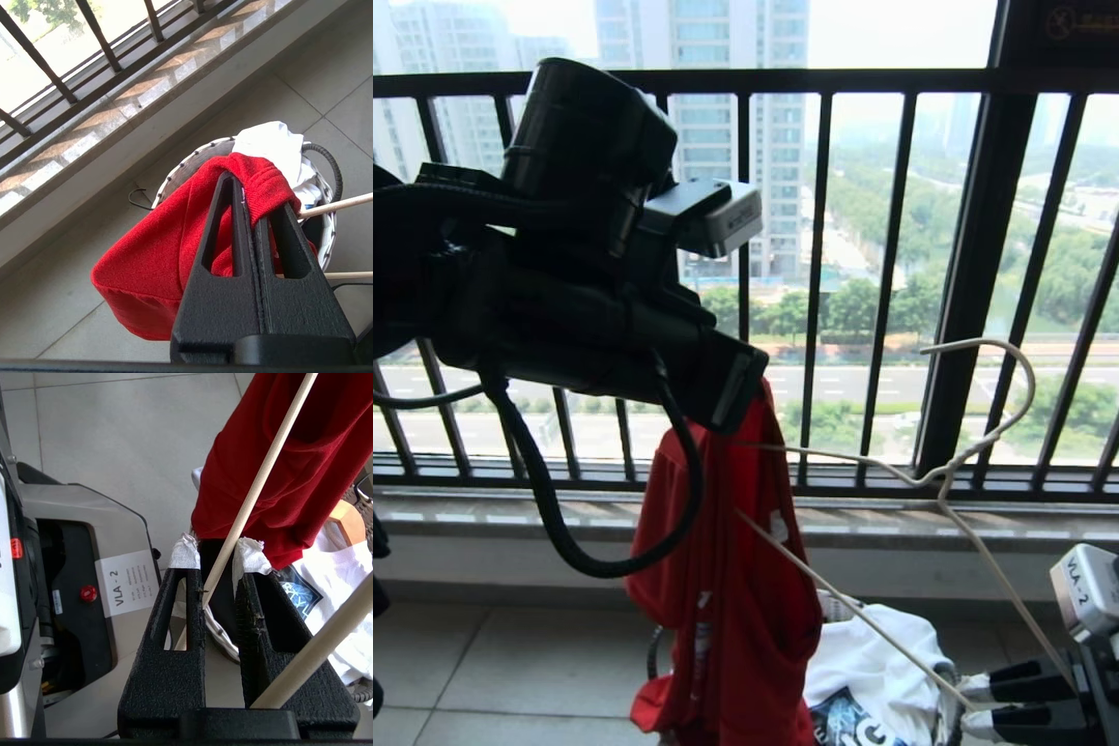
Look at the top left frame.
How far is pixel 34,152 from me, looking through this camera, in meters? 0.847
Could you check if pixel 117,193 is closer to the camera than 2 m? yes
